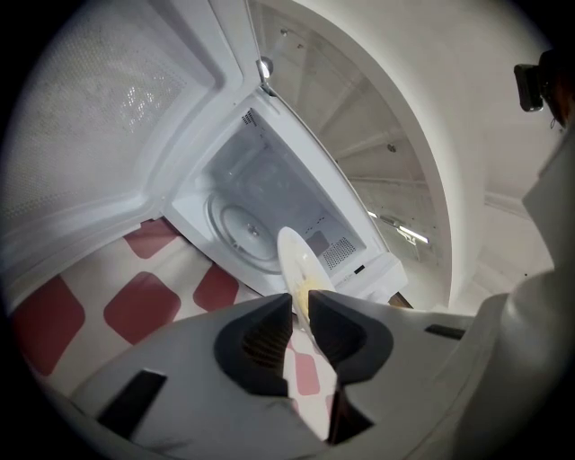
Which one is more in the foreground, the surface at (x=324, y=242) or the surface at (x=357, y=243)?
surface at (x=357, y=243)
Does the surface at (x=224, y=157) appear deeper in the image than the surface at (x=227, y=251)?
yes
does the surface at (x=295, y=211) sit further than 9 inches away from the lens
yes
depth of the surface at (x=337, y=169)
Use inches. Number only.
6.7
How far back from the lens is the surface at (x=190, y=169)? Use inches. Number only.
5.8
